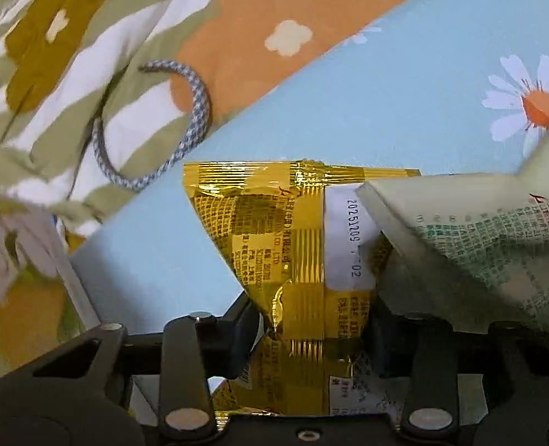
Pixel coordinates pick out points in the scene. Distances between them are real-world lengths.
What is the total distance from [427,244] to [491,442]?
56 mm

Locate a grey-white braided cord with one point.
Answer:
(200, 110)

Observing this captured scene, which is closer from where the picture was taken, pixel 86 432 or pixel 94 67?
pixel 86 432

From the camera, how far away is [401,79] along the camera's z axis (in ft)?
0.580

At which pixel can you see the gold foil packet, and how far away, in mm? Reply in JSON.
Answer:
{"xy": [293, 242], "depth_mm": 117}

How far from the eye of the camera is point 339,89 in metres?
0.184

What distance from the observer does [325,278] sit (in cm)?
11.2

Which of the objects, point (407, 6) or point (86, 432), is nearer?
point (86, 432)

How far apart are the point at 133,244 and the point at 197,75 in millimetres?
277

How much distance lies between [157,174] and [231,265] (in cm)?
31.5

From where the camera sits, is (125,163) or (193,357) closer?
(193,357)

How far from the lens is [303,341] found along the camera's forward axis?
110mm

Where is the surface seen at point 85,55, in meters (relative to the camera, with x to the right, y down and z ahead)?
(-0.243, -0.207, 0.452)

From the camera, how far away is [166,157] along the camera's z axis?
1.353ft

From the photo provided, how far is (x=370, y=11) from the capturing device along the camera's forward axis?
1.273 ft

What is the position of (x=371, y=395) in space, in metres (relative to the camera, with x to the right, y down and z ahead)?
(0.027, 0.049, 0.107)

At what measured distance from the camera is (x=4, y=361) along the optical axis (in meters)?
0.109

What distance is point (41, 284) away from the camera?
0.529ft

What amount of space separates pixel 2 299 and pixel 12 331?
14mm

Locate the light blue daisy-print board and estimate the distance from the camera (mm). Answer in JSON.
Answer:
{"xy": [372, 87], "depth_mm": 180}
